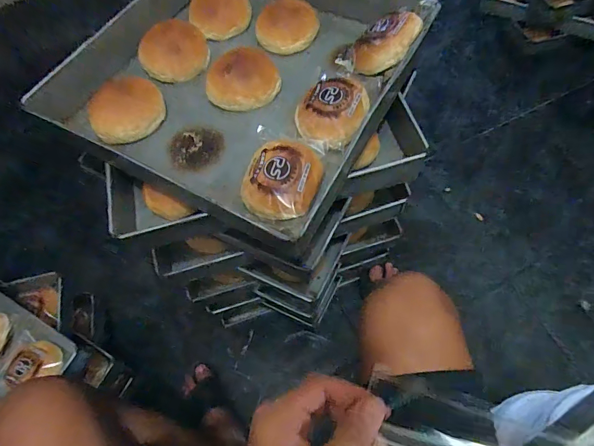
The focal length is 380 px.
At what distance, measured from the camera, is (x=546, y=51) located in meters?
1.263

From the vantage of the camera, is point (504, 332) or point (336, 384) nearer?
point (336, 384)

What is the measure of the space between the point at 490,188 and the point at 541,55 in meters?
0.559

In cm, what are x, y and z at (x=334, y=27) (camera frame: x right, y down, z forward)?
(5.8, -30.3, 59.2)

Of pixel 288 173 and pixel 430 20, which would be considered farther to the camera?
pixel 430 20

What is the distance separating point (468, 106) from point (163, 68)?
1.045 meters

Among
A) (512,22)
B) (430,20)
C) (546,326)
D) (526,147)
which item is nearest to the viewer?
(430,20)

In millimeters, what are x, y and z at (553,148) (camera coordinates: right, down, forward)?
(749, -217, 1126)

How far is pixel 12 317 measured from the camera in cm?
71.6

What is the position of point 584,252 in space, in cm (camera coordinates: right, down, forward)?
(73.2, 7.6, 98.1)

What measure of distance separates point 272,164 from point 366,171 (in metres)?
0.123

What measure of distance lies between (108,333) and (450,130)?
3.639ft

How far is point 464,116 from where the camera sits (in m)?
1.217

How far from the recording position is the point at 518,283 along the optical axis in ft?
3.104

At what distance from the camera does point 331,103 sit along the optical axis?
18.64 inches

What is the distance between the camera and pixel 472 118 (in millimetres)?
1208

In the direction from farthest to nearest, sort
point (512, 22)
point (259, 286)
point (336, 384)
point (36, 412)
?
point (512, 22) > point (259, 286) > point (36, 412) > point (336, 384)

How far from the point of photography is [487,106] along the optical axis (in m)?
1.239

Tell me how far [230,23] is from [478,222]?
31.08 inches

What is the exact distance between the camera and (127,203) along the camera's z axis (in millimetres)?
519

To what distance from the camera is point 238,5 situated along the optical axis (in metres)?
0.594

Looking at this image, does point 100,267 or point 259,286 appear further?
point 100,267

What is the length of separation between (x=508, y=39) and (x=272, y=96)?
3.776 feet
